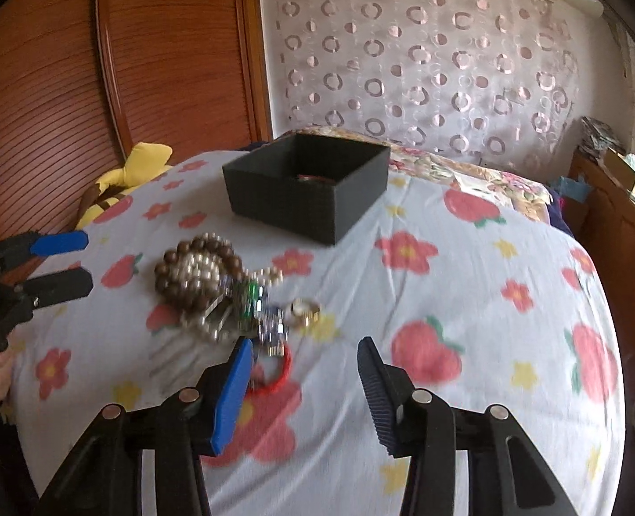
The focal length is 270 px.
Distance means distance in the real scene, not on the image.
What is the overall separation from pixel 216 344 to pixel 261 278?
0.208 ft

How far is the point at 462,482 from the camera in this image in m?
0.090

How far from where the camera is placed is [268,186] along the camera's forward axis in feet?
0.751

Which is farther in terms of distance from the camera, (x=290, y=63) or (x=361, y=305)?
(x=290, y=63)

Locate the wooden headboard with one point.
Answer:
(43, 91)

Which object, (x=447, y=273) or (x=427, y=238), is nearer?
(x=447, y=273)

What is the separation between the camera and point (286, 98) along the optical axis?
1.998 metres

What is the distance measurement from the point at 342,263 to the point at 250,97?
1287 mm

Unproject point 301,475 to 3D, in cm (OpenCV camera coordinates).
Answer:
(-0.7, 10.6, 10.1)

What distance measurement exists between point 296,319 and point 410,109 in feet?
6.569

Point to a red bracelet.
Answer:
[278,372]

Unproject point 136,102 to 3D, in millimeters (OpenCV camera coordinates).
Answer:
(-595, -540, 650)

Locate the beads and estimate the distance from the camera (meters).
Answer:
(199, 273), 0.188 meters

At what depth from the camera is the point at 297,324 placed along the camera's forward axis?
0.174 meters

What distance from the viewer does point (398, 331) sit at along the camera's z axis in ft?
0.544

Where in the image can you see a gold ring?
(307, 310)

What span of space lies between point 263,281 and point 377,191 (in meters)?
0.159

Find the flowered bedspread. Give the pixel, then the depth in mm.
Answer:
(482,310), 174 mm

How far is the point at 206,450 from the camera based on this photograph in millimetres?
56

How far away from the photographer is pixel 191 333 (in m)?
0.168

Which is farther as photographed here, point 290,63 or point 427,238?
point 290,63

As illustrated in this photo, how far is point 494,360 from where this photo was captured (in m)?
0.142
